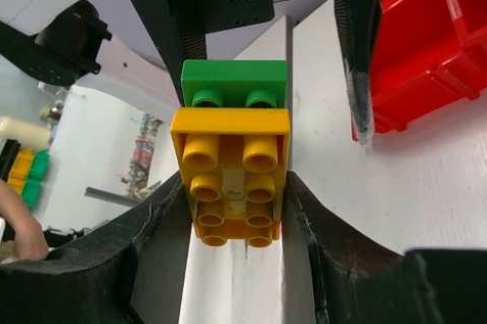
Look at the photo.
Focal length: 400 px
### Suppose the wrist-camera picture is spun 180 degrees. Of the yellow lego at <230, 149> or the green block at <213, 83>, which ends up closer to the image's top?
The yellow lego.

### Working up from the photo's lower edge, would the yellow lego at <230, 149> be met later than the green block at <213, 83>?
No.

